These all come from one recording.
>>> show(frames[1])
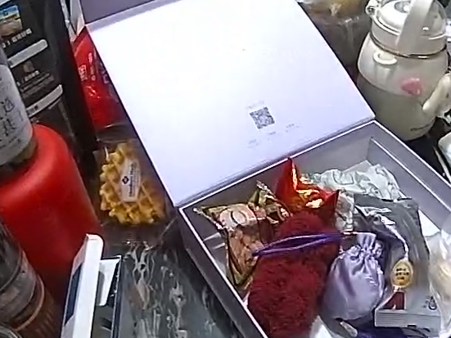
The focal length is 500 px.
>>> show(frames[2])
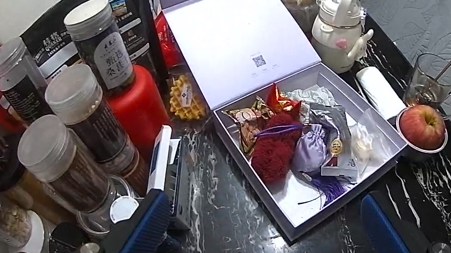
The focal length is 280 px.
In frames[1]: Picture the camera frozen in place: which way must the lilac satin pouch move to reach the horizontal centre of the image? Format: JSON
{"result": "left"}

